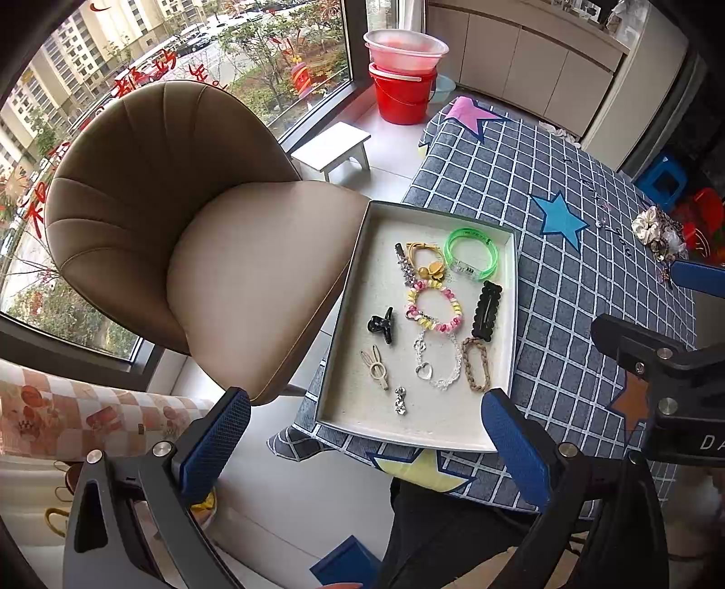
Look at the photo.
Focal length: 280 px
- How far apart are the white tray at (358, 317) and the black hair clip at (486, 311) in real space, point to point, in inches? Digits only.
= 6.5
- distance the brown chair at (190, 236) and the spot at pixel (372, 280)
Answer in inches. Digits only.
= 19.7
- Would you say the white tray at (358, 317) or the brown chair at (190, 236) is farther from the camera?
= brown chair
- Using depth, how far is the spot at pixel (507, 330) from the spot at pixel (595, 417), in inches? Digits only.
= 8.3
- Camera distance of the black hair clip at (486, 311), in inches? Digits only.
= 13.4
